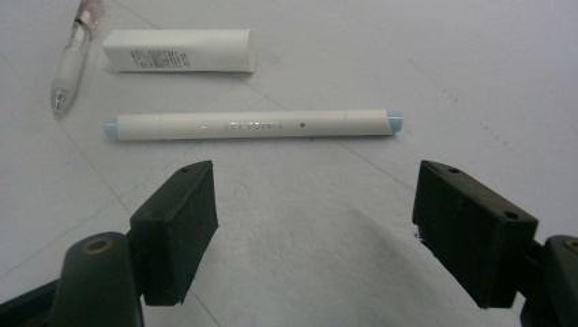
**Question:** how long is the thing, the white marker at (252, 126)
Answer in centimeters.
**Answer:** about 14.7 cm

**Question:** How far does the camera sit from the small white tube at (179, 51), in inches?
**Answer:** about 6.7 in

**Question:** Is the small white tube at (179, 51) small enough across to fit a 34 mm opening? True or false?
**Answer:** true

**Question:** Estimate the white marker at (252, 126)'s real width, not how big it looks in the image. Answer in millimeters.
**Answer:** about 13 mm

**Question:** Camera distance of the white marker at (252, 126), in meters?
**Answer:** about 0.145 m

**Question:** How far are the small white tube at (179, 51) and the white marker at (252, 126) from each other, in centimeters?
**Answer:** about 7.0 cm

